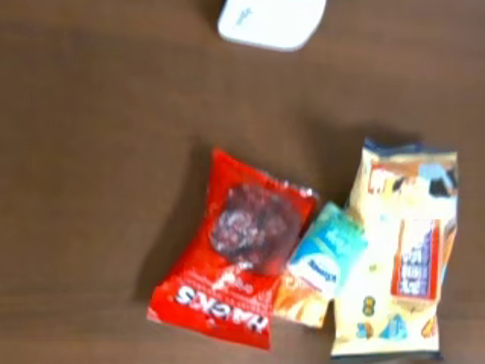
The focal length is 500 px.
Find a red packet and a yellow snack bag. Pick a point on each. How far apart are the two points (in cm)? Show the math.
Red packet: at (213, 296), depth ≈ 43.9 cm
Yellow snack bag: at (403, 204), depth ≈ 47.5 cm
Gap in the image plane ≈ 20.1 cm
Depth gap = 47.5 - 43.9 = 3.6 cm
Total distance = √(gap in the image plane² + depth gap²) = √(20.1² + 3.6²) = 20.4 cm
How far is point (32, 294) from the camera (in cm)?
42.8
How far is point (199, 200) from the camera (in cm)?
47.4
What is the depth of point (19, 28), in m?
0.435
